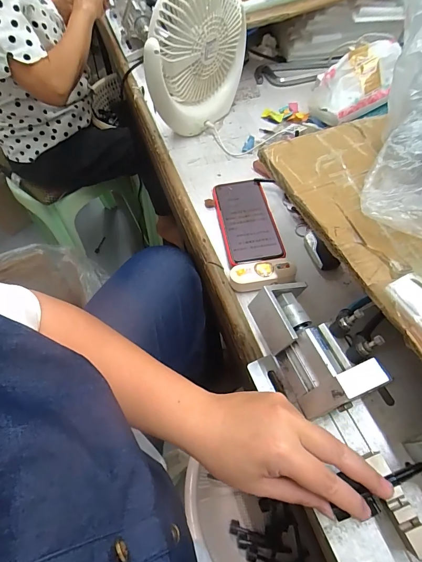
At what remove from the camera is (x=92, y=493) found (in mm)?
198

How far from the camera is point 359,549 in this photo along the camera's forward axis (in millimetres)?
265

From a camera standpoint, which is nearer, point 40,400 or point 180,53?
point 40,400

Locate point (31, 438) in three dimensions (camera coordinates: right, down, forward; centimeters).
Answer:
(-10.5, 9.2, 18.9)

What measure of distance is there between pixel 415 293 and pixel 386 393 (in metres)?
0.118

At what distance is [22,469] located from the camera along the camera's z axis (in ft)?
0.585

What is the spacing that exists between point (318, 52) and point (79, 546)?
870 millimetres

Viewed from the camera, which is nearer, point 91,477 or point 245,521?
point 91,477

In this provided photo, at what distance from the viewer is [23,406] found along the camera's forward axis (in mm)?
200

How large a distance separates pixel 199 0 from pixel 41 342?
0.503m

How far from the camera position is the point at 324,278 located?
1.427ft

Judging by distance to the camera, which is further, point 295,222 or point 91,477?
point 295,222

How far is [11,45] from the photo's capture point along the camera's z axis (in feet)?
1.857

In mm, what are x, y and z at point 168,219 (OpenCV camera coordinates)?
(-145, -210, 1107)

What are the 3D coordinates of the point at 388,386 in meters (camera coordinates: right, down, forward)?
(0.172, 0.102, 0.312)

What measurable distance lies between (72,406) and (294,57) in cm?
80.6

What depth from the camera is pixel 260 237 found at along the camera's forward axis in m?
0.453

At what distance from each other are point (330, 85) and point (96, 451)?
24.26 inches

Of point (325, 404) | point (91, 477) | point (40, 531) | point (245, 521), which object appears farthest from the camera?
point (245, 521)

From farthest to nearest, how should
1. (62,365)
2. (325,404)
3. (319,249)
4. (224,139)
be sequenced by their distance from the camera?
(224,139)
(319,249)
(325,404)
(62,365)

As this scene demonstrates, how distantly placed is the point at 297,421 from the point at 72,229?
3.219 feet

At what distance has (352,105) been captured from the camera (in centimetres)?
54.9

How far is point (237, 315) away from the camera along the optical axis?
1.315 ft
